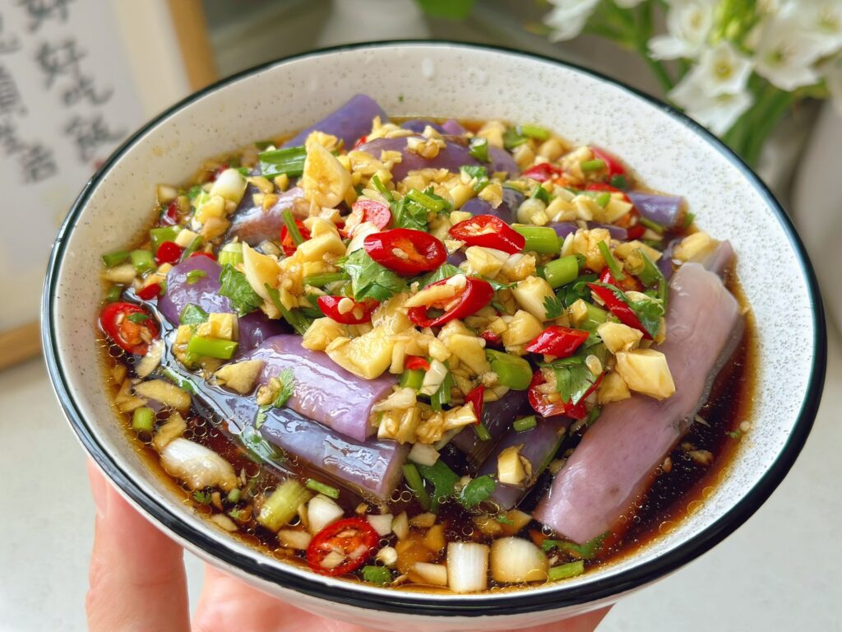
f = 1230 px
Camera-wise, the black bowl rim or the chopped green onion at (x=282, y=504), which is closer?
black bowl rim
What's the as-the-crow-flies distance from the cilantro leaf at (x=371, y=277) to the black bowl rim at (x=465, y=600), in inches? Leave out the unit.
3.1
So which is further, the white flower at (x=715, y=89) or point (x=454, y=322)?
white flower at (x=715, y=89)
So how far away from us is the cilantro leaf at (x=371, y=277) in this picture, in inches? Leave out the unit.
11.4
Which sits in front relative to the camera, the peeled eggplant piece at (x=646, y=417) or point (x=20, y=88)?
peeled eggplant piece at (x=646, y=417)
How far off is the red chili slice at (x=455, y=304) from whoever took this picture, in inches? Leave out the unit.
11.2
